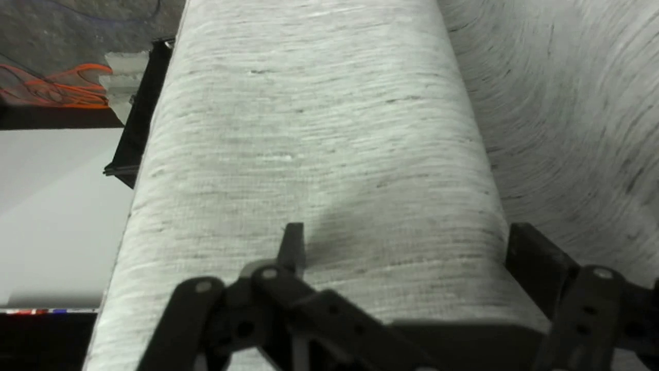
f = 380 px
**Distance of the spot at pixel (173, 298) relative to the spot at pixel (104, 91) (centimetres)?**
194

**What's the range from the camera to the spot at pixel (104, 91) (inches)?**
68

